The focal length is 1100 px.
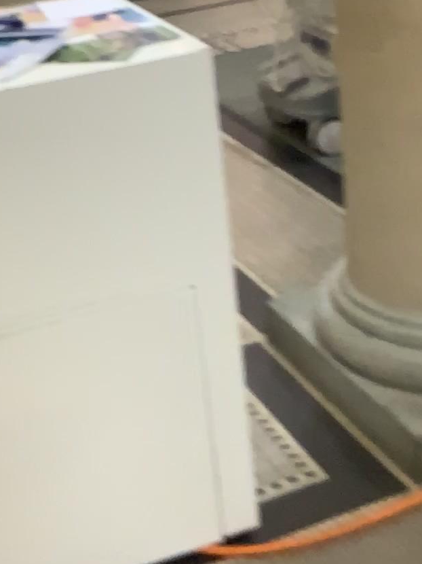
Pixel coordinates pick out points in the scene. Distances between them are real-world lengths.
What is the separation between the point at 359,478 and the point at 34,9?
1.18 metres

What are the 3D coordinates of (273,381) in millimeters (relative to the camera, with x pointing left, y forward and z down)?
(-151, 2681, 239)

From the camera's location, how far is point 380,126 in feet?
7.47

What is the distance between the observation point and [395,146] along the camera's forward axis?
2272 millimetres

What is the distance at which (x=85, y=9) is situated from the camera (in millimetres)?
2058

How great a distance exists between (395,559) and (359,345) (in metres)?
0.53

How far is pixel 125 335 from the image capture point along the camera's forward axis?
1.92 metres

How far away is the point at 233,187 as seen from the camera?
381 cm

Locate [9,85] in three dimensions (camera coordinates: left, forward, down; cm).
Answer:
(31, 168, -30)

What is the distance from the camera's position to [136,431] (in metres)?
2.00

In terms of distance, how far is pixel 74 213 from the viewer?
70.8 inches

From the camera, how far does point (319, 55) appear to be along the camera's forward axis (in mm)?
4048

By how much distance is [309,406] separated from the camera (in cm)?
259

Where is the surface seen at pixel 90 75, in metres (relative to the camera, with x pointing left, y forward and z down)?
(0.19, 1.71, -0.33)
